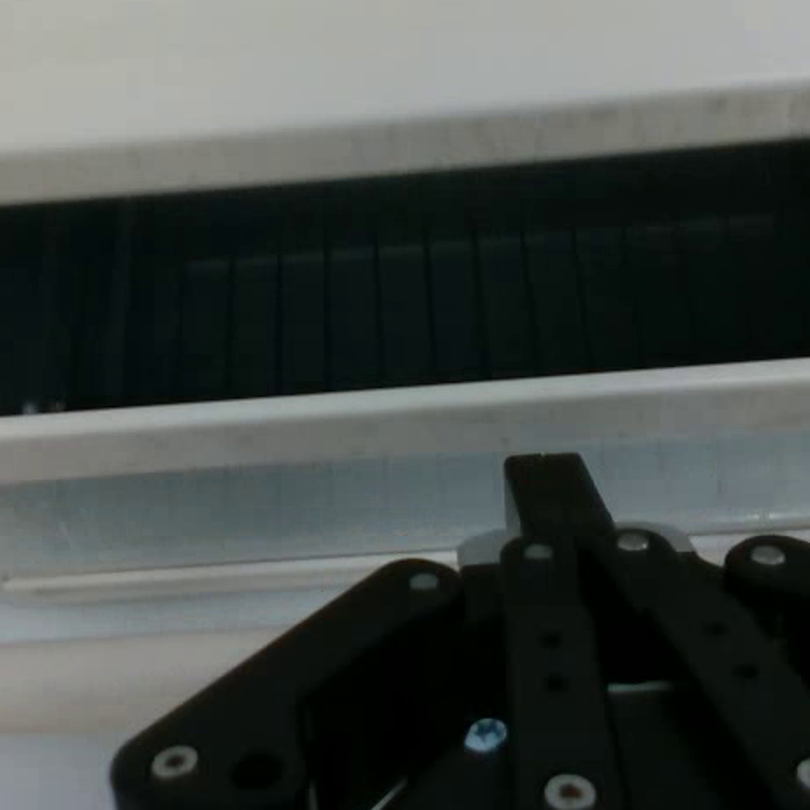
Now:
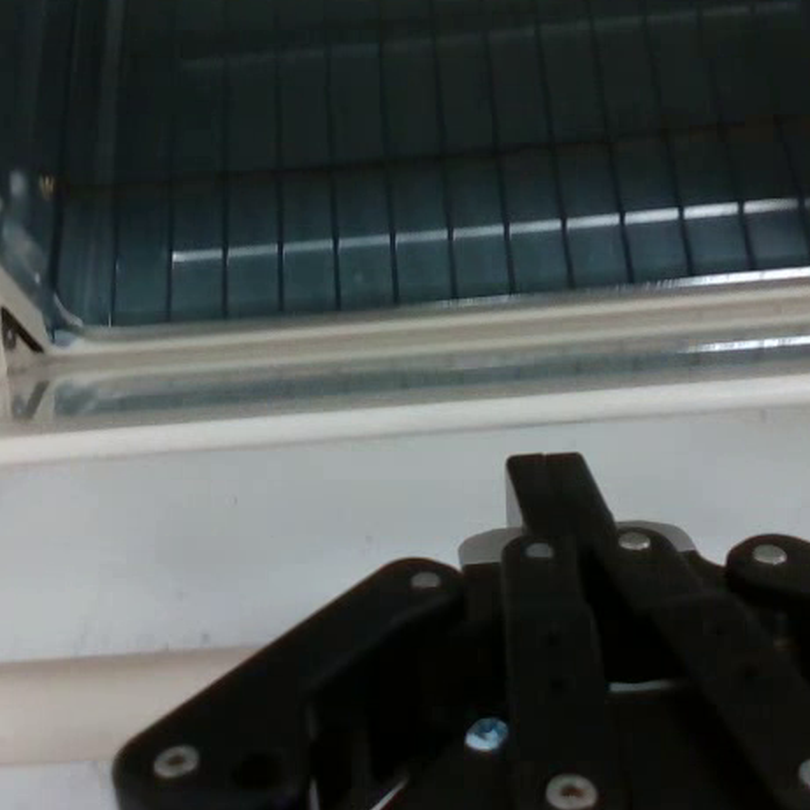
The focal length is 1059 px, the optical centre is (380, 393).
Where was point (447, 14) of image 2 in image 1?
[438, 221]
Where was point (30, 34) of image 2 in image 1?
[48, 264]
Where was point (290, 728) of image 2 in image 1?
on the gripper
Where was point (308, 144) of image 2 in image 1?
[307, 346]
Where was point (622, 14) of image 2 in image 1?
[603, 225]
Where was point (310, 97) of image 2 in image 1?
[309, 299]
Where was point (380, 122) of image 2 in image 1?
[375, 325]
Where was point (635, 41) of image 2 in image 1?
[614, 251]
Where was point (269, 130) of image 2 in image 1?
[270, 332]
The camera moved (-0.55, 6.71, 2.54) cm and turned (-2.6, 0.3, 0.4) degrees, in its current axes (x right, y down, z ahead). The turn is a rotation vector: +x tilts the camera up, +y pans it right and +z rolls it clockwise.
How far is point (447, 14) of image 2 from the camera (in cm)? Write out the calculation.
Match in image 1: (438, 221)
Lens distortion: small
Without the rotation = (438, 221) rotated by (2.6, -0.3, -0.4) degrees = (432, 171)
Shift in y = 171 - 14 = 157 px
Pixels from centre = 171 - 393 = -222 px
Depth = (focal length * move down - pixels from centre * move ahead) / shift = (1059 * 6.71 - (-222) * 2.54) / 157 = (7105.89 - (-563.88)) / 157 = 7669.77 / 157 = 48.9 cm
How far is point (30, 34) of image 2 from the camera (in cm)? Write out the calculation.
Match in image 1: (48, 264)
Lens distortion: small
Without the rotation = (48, 264) rotated by (2.6, -0.3, -0.4) degrees = (39, 217)
Shift in y = 217 - 34 = 183 px
Pixels from centre = 217 - 393 = -176 px
Depth = (focal length * move down - pixels from centre * move ahead) / shift = (1059 * 6.71 - (-176) * 2.54) / 183 = (7105.89 - (-447.04)) / 183 = 7552.93 / 183 = 41.3 cm
